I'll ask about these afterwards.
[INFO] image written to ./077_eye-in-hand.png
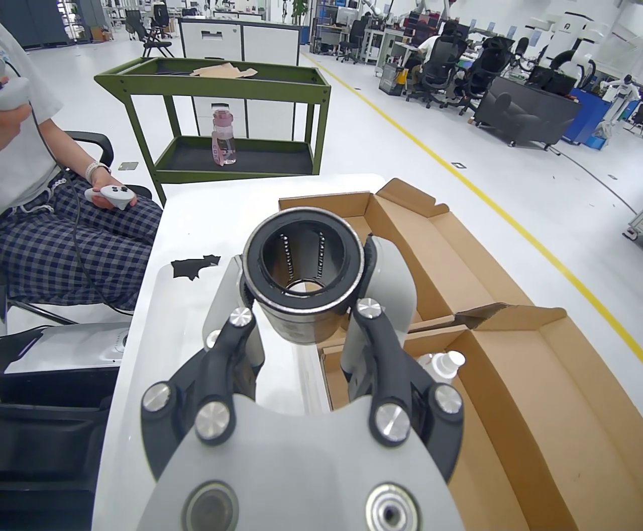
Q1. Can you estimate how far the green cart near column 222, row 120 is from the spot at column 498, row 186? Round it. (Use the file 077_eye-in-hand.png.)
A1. Roughly 219 centimetres.

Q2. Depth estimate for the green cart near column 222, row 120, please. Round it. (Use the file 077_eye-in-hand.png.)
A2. Close to 94 centimetres.

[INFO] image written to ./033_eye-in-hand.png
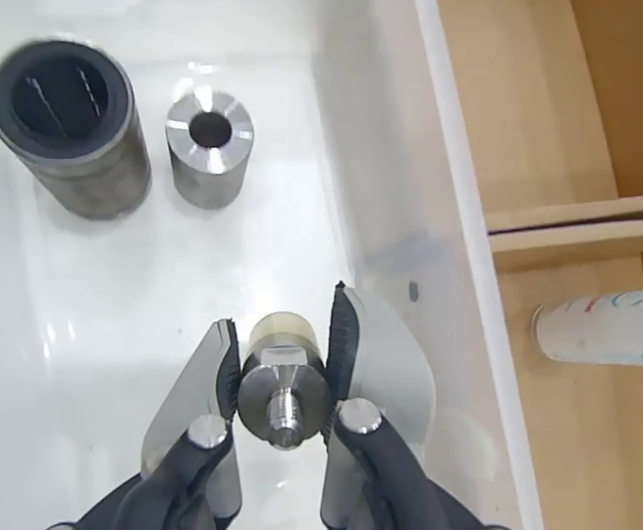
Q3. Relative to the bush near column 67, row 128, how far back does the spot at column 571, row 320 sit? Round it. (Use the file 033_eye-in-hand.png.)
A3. 6 centimetres farther.

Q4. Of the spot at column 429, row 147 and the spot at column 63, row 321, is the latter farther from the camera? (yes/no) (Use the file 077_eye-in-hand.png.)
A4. no

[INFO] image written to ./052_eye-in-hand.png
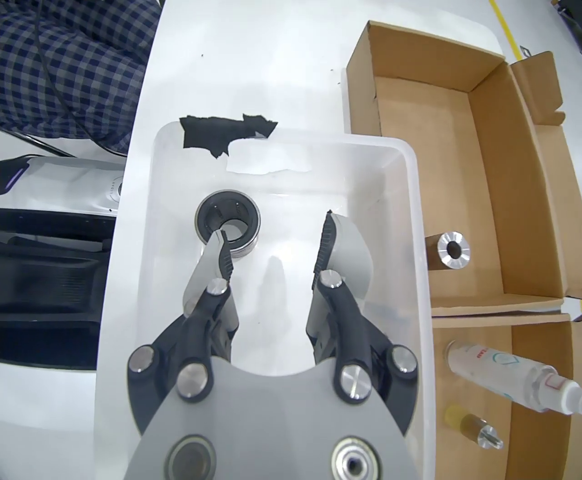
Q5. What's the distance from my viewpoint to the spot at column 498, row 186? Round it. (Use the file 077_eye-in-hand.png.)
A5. Looks like 194 centimetres.

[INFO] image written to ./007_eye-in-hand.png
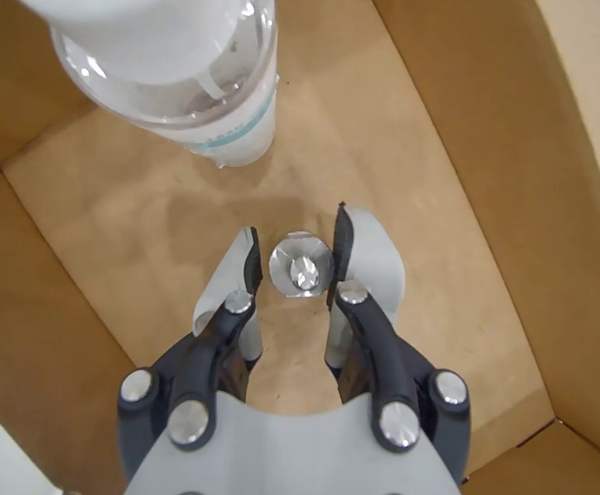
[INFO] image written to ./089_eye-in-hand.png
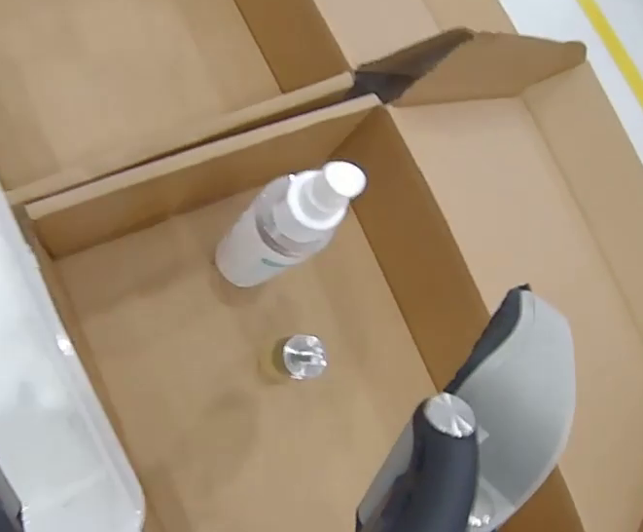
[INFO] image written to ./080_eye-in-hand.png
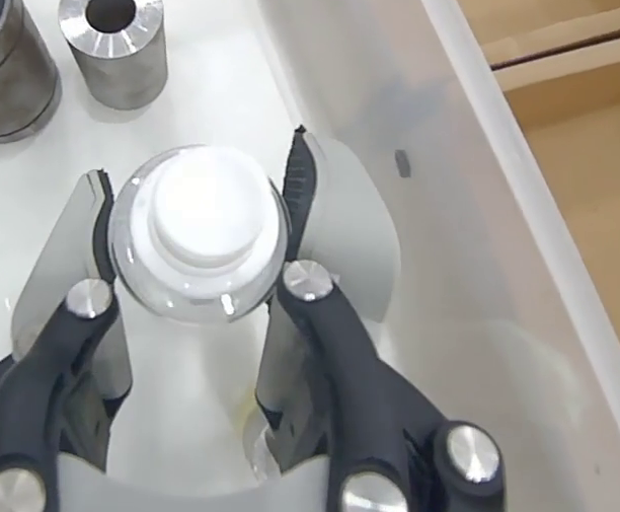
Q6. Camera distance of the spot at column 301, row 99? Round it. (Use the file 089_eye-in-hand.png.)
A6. Roughly 26 centimetres from the viewpoint.

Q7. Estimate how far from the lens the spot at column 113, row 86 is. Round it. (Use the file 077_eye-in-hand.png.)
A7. It's roughly 67 centimetres from the lens.

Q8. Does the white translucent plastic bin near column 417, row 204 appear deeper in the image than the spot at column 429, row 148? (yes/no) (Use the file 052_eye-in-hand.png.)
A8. no

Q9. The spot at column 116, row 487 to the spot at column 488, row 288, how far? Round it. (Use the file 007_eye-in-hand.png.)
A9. 20 centimetres or so.

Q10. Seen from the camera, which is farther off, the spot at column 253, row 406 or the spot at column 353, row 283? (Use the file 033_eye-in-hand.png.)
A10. The more distant is the spot at column 353, row 283.

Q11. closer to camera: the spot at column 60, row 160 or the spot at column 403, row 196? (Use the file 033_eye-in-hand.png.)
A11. The spot at column 60, row 160, I think.

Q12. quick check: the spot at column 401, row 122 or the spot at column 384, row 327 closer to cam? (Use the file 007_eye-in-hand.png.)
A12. The spot at column 384, row 327, it seems.

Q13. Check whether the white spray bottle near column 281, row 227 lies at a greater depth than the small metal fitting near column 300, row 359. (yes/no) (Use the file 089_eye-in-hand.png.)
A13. no

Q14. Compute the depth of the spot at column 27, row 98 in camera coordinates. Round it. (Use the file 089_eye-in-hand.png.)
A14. Roughly 26 centimetres.

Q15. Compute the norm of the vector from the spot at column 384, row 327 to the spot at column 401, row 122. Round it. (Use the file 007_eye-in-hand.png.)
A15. roughly 11 centimetres

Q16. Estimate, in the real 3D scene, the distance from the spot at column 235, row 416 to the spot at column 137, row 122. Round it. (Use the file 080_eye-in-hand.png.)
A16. ~13 centimetres

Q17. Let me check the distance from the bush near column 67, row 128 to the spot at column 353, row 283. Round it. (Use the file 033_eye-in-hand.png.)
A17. Approximately 16 centimetres.

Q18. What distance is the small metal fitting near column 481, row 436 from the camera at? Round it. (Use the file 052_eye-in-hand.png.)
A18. Close to 18 centimetres.

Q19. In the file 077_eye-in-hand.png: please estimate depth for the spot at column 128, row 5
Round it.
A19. Estimated at 392 centimetres.

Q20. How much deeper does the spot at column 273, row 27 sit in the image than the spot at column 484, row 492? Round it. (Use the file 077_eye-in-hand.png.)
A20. The spot at column 273, row 27 is farther by 104 centimetres.

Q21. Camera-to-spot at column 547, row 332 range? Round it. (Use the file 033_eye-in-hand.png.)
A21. The camera is 26 centimetres from the spot at column 547, row 332.

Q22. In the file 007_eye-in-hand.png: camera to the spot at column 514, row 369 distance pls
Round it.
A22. The camera is 17 centimetres from the spot at column 514, row 369.

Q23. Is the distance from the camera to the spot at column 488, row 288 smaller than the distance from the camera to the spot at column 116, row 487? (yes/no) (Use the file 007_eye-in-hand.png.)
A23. no

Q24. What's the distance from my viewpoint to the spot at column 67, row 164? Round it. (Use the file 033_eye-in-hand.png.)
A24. 15 centimetres from the camera.

